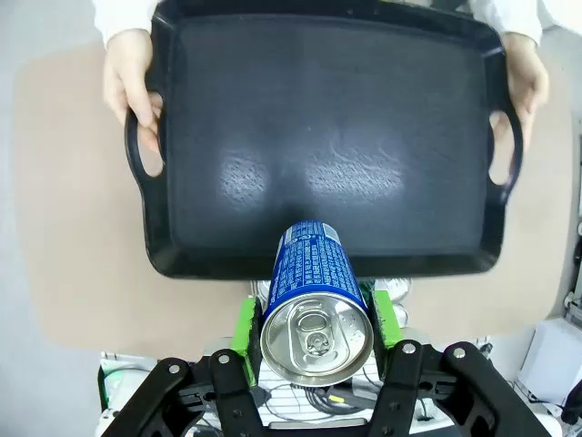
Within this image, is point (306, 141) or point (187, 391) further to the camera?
point (306, 141)

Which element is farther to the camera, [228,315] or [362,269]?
[228,315]

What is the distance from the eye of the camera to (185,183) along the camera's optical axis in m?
0.329

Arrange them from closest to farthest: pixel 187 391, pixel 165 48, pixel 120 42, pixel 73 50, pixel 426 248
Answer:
pixel 187 391 → pixel 120 42 → pixel 165 48 → pixel 426 248 → pixel 73 50

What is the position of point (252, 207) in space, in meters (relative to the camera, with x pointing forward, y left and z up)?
(0.333, 0.039, 0.016)

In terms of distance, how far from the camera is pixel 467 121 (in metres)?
0.319

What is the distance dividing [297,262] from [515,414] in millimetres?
131

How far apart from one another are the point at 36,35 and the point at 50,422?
2.625 metres

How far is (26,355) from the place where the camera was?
61.17 inches

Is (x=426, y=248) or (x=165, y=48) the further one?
(x=426, y=248)

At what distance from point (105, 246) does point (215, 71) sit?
1.273 feet

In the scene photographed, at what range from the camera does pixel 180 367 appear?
0.356 ft

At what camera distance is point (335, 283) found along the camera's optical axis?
0.146 m

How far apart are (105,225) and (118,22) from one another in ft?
1.203

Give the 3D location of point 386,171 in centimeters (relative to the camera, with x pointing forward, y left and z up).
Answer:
(32.8, -10.0, 5.2)

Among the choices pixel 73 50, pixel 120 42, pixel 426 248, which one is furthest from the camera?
pixel 73 50

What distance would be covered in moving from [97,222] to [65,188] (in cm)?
9.4

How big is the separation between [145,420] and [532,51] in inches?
16.81

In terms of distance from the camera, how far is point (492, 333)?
0.594 meters

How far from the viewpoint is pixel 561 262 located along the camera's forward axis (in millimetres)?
575

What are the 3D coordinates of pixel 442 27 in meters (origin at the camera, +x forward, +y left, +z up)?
(0.286, -0.165, 0.211)

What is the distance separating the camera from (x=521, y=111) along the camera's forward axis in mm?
283

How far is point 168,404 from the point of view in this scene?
99 millimetres
